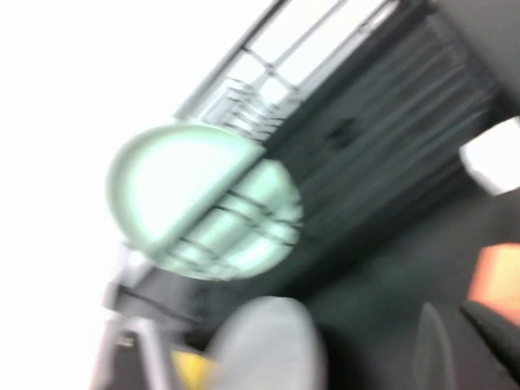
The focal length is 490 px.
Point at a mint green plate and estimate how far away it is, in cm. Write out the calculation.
Pixel: (166, 175)
Endpoints: (107, 186), (301, 218)
Span in the image = √((301 - 107)² + (218 - 186)²) = 197 px
Physical span ≈ 19.7 cm
Depth = focal length × physical span / span in the image = 490 × 19.7 / 197 = 49.0 cm
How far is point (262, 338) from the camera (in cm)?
48.9
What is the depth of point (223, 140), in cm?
44.0
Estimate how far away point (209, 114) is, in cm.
69.6
